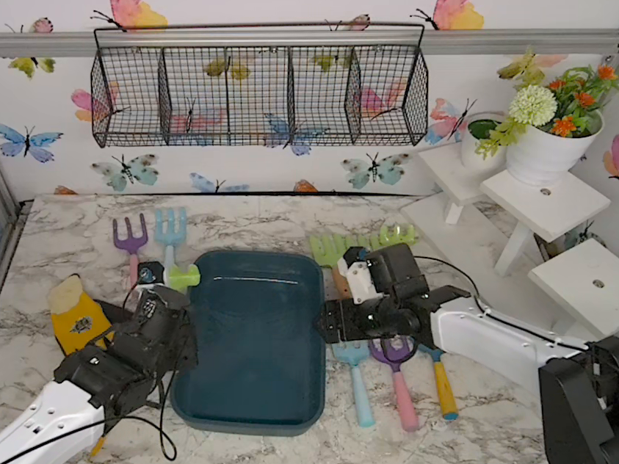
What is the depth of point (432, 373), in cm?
97.1
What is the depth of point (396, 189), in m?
1.261
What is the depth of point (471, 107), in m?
1.096
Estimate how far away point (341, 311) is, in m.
0.844
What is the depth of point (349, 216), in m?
1.229
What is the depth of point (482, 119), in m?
1.058
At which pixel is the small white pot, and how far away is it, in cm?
(480, 122), 106.3 cm
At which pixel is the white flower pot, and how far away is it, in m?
(545, 157), 0.890 m
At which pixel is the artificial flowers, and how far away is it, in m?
(569, 106), 0.841 m
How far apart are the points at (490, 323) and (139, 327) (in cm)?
38.5
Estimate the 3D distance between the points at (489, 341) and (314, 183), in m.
0.745
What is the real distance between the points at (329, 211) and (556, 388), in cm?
78.1
